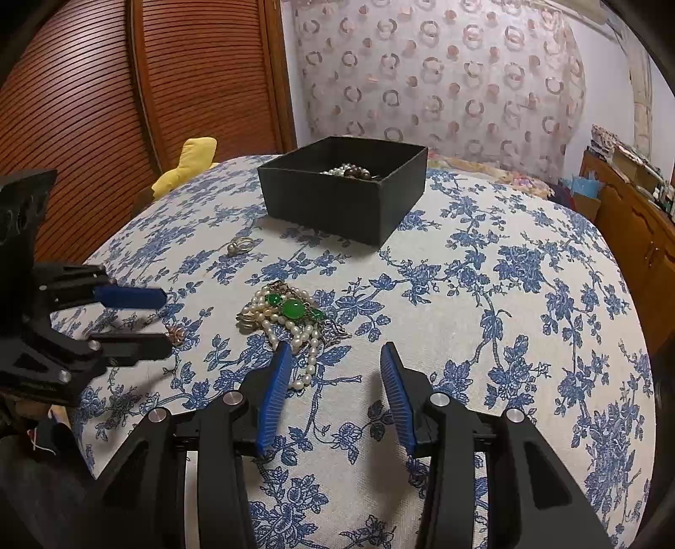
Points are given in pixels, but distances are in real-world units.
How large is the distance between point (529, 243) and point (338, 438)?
238 millimetres

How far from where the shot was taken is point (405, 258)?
197 millimetres

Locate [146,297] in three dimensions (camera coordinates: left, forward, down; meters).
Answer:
(0.141, 0.155, 0.010)

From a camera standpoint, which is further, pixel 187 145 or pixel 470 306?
pixel 187 145

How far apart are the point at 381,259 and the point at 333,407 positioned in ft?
0.388

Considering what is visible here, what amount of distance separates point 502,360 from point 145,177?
1.050m

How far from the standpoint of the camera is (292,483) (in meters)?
0.093

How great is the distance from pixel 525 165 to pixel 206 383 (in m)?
2.245

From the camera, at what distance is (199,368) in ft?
0.459

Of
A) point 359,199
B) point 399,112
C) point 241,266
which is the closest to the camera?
point 359,199

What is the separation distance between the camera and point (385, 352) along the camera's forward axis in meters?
0.113

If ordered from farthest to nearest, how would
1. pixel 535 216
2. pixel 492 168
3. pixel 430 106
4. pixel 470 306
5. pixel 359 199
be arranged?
1. pixel 430 106
2. pixel 492 168
3. pixel 535 216
4. pixel 359 199
5. pixel 470 306

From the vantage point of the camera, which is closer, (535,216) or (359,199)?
(359,199)

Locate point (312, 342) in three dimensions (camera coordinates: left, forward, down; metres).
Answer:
(0.014, 0.146, 0.033)

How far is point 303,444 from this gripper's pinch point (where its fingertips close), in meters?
0.049

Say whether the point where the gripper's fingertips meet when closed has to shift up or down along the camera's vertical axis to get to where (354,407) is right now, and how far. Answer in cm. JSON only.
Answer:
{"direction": "down", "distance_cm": 2.5}

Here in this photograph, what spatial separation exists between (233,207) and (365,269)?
19.7 cm

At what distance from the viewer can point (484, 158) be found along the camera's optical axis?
1.615 m

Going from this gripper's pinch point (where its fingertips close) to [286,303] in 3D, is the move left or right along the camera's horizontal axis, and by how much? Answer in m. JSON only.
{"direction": "left", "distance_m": 0.032}

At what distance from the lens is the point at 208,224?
26.9cm

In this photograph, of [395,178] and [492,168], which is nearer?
[395,178]

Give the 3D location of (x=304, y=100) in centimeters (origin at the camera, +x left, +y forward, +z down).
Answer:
(27.8, 187.5, -163.1)

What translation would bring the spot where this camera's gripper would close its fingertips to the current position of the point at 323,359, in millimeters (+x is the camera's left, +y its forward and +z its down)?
(8, 13, 5)

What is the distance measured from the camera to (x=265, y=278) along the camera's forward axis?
19.4 centimetres

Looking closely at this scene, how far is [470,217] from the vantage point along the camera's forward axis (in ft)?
0.775

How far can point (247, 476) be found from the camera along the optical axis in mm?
95

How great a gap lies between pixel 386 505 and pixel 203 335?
0.494ft
